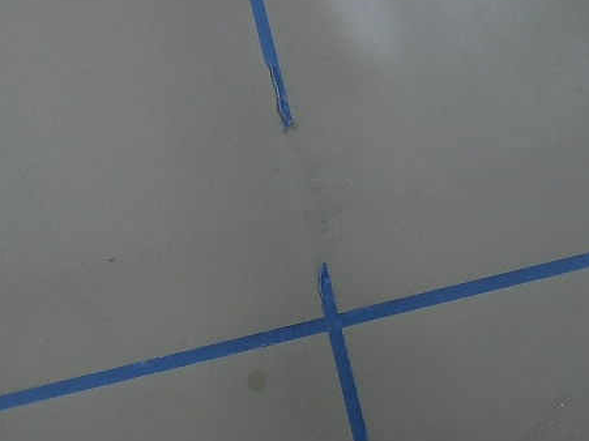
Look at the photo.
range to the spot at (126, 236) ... 17.7 inches.
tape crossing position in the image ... (333, 316)
